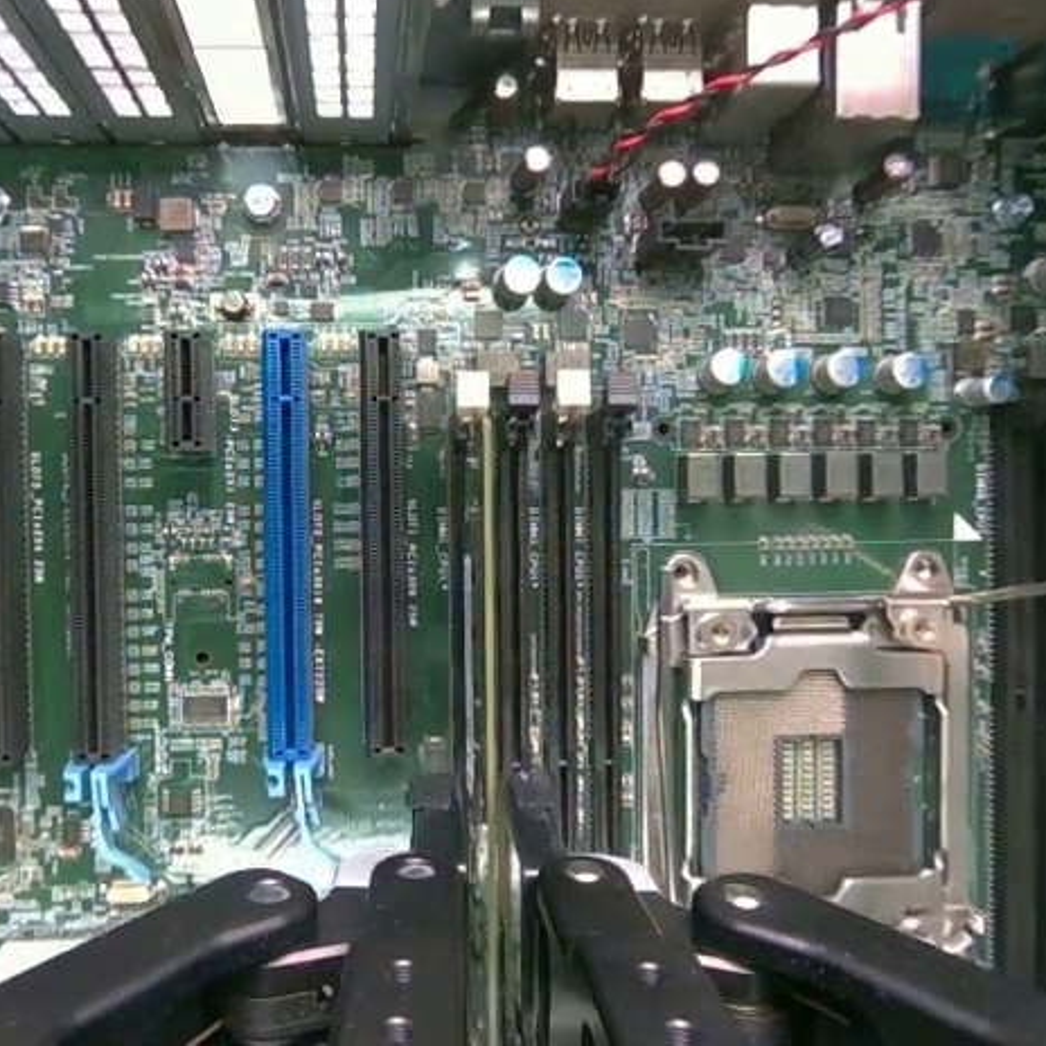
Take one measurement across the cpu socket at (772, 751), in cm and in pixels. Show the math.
True span ≈ 7.5 cm
Edges: (645, 753), (967, 750)
Apparent span = √((967 − 645)² + (753 − 750)²) = 322 px
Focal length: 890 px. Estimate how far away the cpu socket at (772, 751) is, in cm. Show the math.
Depth = focal length × true span ÷ apparent span = 890 × 7.5 ÷ 322 = 20.7 cm
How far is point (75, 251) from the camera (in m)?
0.192
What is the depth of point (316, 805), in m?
0.194
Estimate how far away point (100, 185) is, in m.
0.193
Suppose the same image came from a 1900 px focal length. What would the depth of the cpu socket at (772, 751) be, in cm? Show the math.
Depth = focal length × true span ÷ apparent span = 1900 × 7.5 ÷ 322 = 44.3 cm
